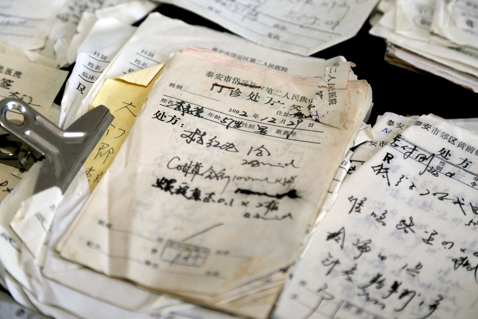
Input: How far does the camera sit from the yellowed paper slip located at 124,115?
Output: 33.7cm
